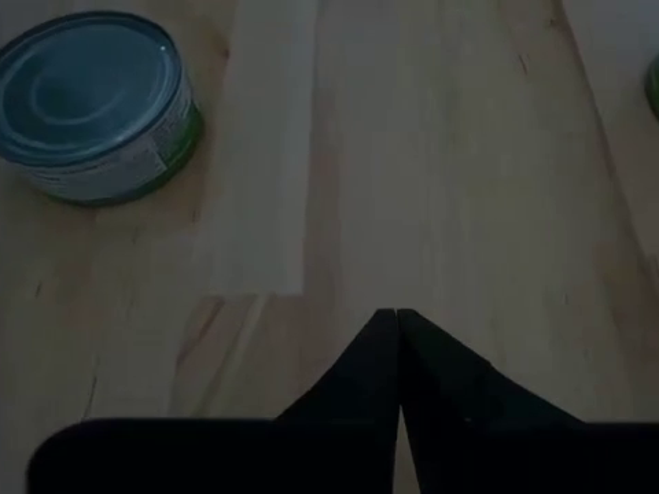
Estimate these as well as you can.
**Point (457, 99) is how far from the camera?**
approximately 21.6 centimeters

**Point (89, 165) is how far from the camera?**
approximately 17.6 centimeters

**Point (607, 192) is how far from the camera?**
approximately 18.7 centimeters

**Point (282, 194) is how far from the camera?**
approximately 19.7 centimeters

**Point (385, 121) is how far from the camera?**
approximately 21.2 centimeters

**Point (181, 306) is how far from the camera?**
approximately 17.7 centimeters

